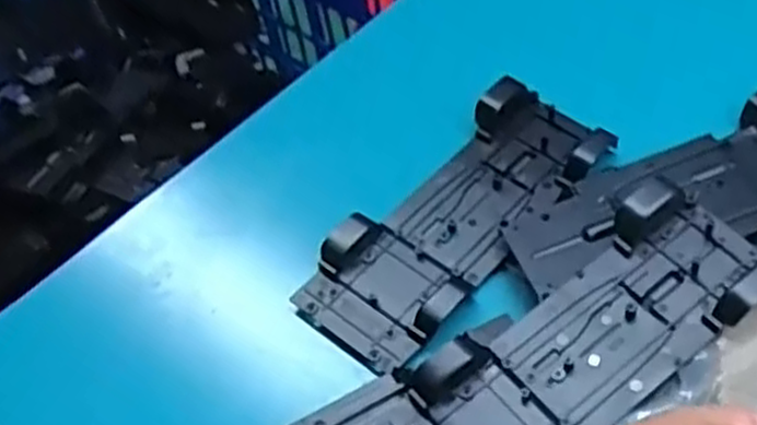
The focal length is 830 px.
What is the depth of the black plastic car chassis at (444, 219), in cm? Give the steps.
Edge pixels: (553, 108), (329, 337)
Real size ~ 17.3 cm
Size in pixels = sqrt((553 - 329)**2 + (337 - 108)**2) = 320 px
Depth = focal length * real size / size in pixels = 830 * 17.3 / 320 = 44.9 cm
